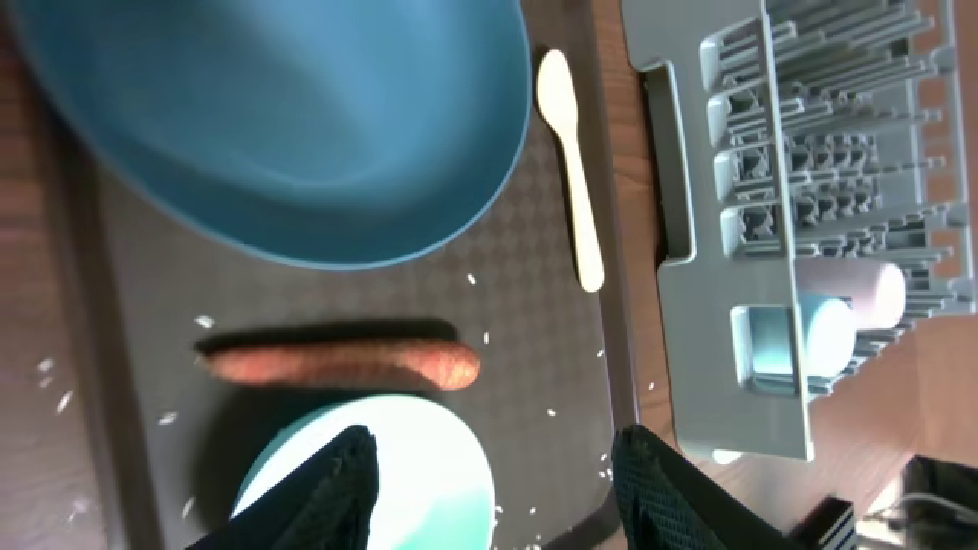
Calculate the gripper-frame translation, excluding approach, that aligns the gripper with the large dark blue bowl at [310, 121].
a: 9 centimeters left and 3 centimeters up
b: 9 centimeters left and 3 centimeters down
c: 9 centimeters right and 3 centimeters up
d: 9 centimeters right and 3 centimeters down
a: 9 centimeters left and 3 centimeters up
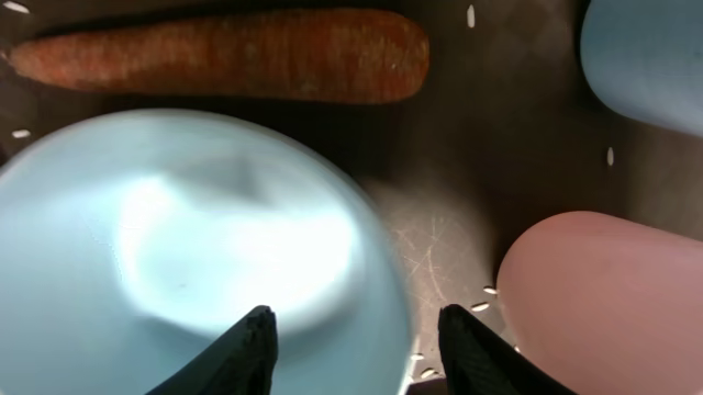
Calculate the gripper-frame translation, excluding approach, that aligns the gripper with the light blue bowl at [181, 219].
a: 6 centimeters left and 1 centimeter up
b: 6 centimeters right and 1 centimeter up
a: 6 centimeters left and 1 centimeter up
